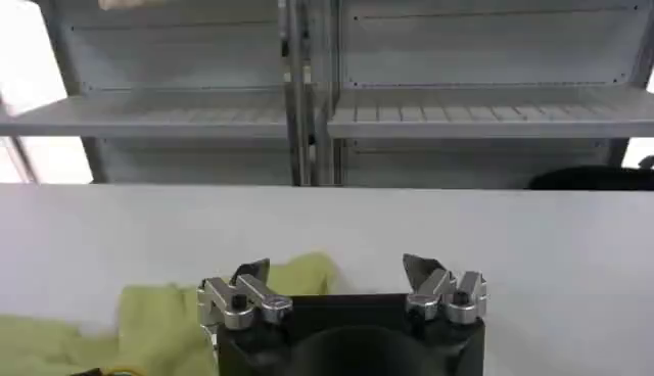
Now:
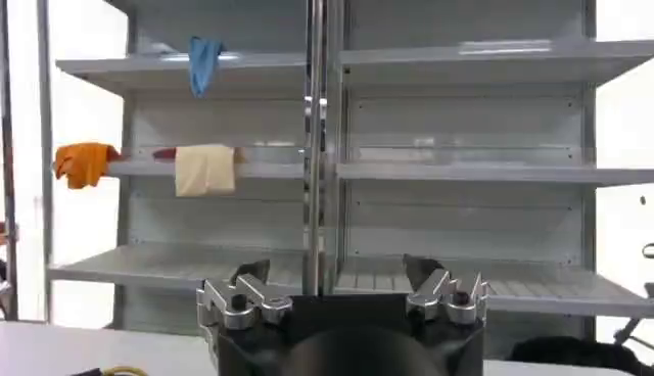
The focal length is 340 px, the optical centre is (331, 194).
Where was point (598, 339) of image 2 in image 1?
[624, 164]
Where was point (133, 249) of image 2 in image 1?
[90, 99]
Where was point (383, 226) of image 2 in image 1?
[387, 48]
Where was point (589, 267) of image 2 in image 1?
[639, 84]
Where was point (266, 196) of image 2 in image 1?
[235, 17]
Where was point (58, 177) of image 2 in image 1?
out of view
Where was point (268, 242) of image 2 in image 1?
[247, 79]
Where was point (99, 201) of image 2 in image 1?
[29, 41]
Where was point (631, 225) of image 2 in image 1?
out of view
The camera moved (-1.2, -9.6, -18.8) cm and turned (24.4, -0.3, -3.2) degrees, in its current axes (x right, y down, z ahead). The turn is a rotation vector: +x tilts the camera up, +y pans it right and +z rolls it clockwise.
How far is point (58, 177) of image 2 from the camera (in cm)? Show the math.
Same point in image 1: out of view, so can't triangulate
Depth ≈ 111.5 cm
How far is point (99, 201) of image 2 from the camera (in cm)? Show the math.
Same point in image 1: (29, 41)
Lens distortion: small
With the camera's turn undone = (29, 41) rotated by (-24.4, 0.3, 3.2) degrees = (65, 181)
Shift in x = 65 − 99 = -34 px
Pixels from centre = 65 − 331 = -266 px
Depth = (focal length × move right − pixels from centre × move ahead) / shift = (340 × (-1.2) − (-266) × (-18.8)) / (-34) = (-408 − 5000.8) / (-34) = -5408.8 / (-34) = 159.1 cm
